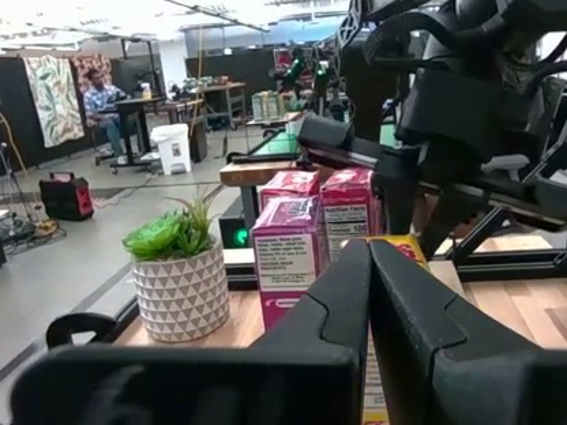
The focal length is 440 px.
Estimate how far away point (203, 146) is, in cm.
587.2
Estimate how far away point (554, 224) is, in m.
0.285
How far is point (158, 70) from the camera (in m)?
5.522
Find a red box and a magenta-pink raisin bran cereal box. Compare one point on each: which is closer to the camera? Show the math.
Red box: at (293, 184), depth ~ 39.1 cm
Magenta-pink raisin bran cereal box: at (290, 247), depth ~ 28.5 cm
Compare the depths: 28.5 < 39.1
Answer: magenta-pink raisin bran cereal box
